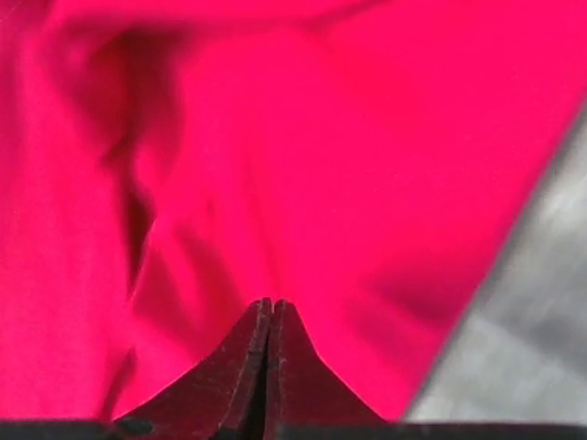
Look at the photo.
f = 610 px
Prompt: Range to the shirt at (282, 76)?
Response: approximately 16.7 centimetres

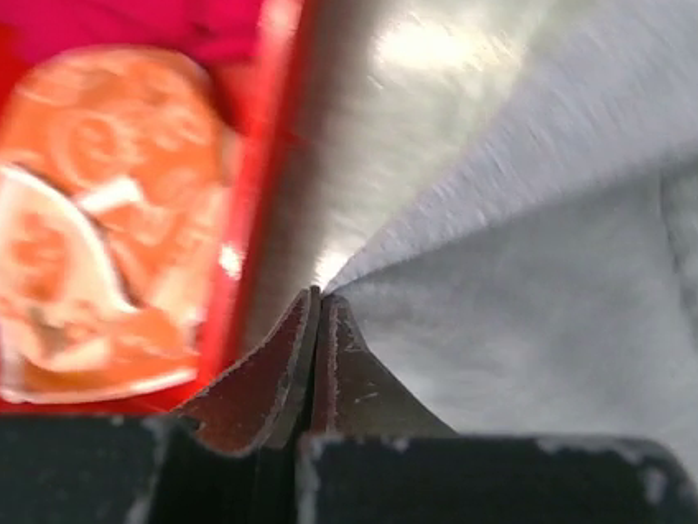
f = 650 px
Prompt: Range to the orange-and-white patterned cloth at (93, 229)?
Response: approximately 39.4 centimetres

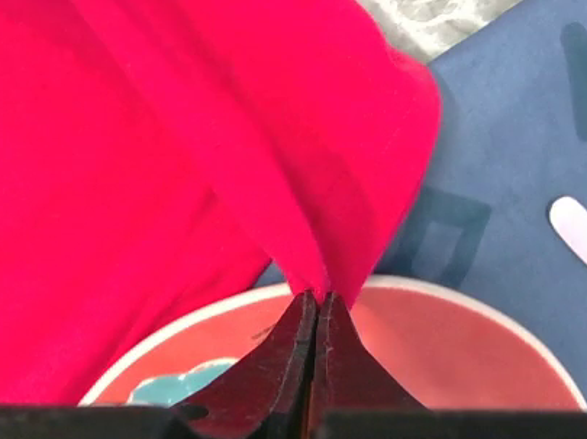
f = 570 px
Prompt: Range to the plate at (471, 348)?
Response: approximately 19.5 centimetres

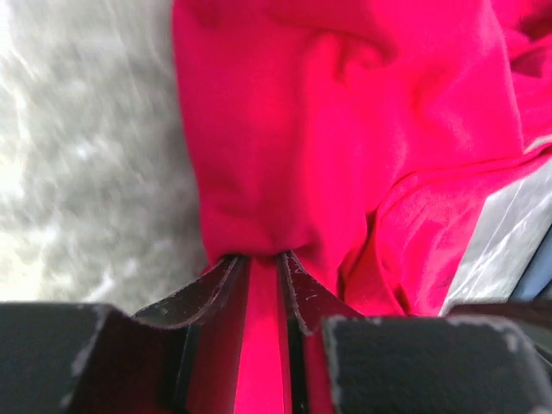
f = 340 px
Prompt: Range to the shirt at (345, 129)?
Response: approximately 14.0 centimetres

